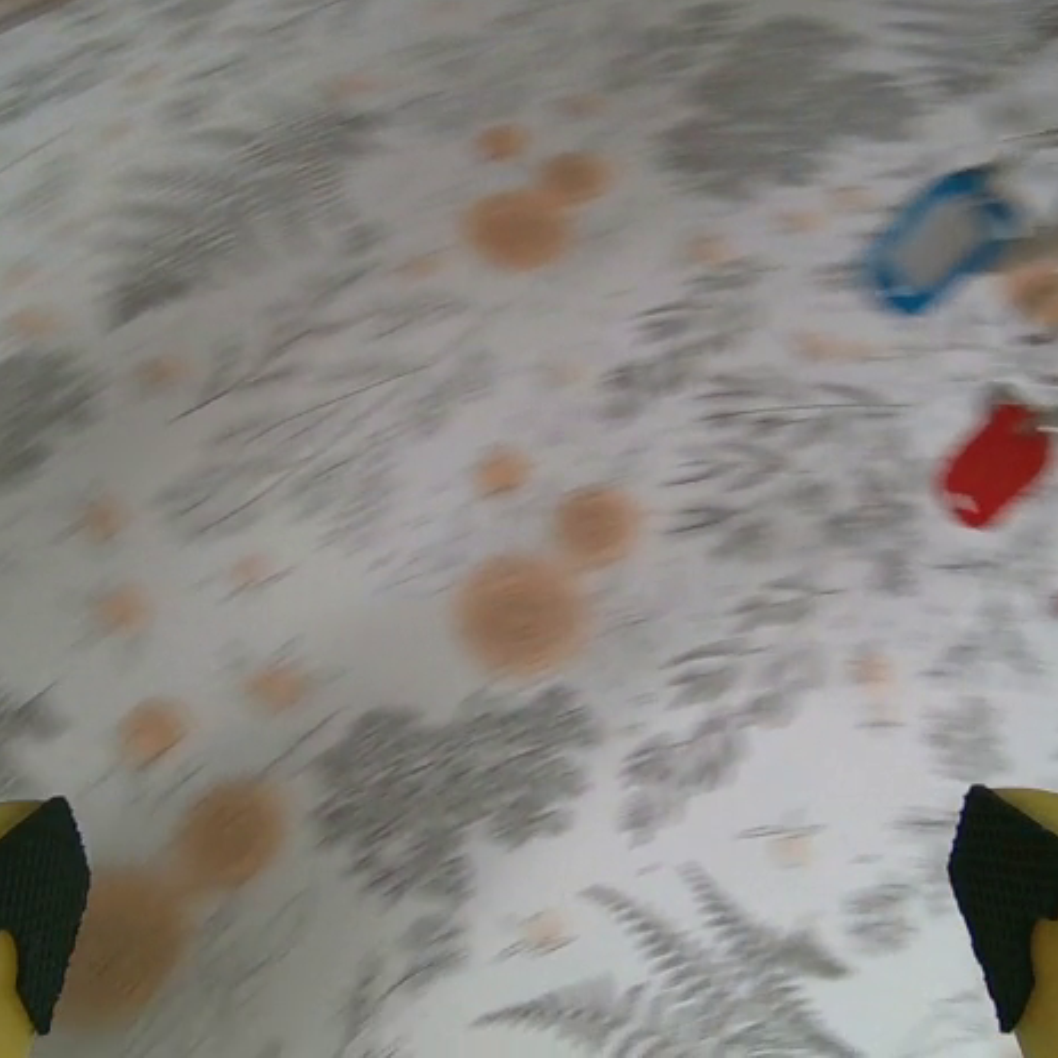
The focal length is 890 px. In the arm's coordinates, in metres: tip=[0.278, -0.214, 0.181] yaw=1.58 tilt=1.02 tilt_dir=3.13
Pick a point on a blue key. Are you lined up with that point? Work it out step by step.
Blue key: pixel (940, 238)
Spot straight below the gripper: (499, 981)
Offset right in the image: about 0.191 m
Offset up in the image: about 0.277 m
Image right, in the arm's axes = (cos(yaw), sin(yaw)) = (cos(1.58), sin(1.58)) = (-0.009, 1.000)
Image up, in the arm's axes = (-sin(yaw), cos(yaw)) = (-1.000, -0.009)
Move = offset right * image right + offset up * image up = 0.191 * (-0.009, 1.000) + 0.277 * (-1.000, -0.009) = (-0.279, 0.189) m
Goal = tip + move = (0.278, -0.214) + (-0.279, 0.189) = (-0.001, -0.025) m
Length of the move = sqrt((-0.279)^2 + 0.189^2) = 0.337 m
Lined up (within 0.02 m)? 0.337 >= 0.02, so no
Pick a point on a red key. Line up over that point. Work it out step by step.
Red key: pixel (995, 462)
Spot straight below the gripper: (499, 981)
Offset right in the image: about 0.181 m
Offset up in the image: about 0.163 m
Image right, in the arm's axes = (cos(yaw), sin(yaw)) = (cos(1.58), sin(1.58)) = (-0.009, 1.000)
Image up, in the arm's axes = (-sin(yaw), cos(yaw)) = (-1.000, -0.009)
Move = offset right * image right + offset up * image up = 0.181 * (-0.009, 1.000) + 0.163 * (-1.000, -0.009) = (-0.165, 0.180) m
Goal = tip + move = (0.278, -0.214) + (-0.165, 0.180) = (0.113, -0.034) m
Length of the move = sqrt((-0.165)^2 + 0.180^2) = 0.244 m
Already lined up (within 0.02 m)? 0.244 >= 0.02, so no
